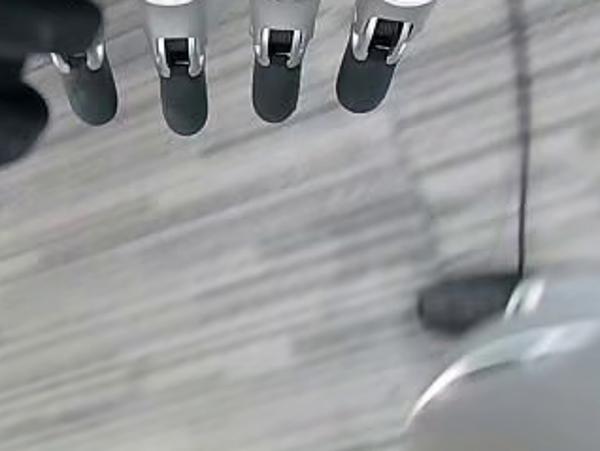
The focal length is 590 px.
**Tell me the distance from the viewpoint to point [285, 217]. No need to be exact.**
24 inches.

**How far away does point [263, 397] sit from the point where this was shot? No need to be exact.**
23 inches.

**Could you estimate how far point [250, 187] is from the camera? No need to be exact.**
24 inches.

**Not the pixel distance, the real one: how far is point [263, 397] from point [50, 340]? No need to be exact.**
9 inches.

**Any idea how far point [468, 274] is from point [250, 187]? No need to be exact.**
9 inches.

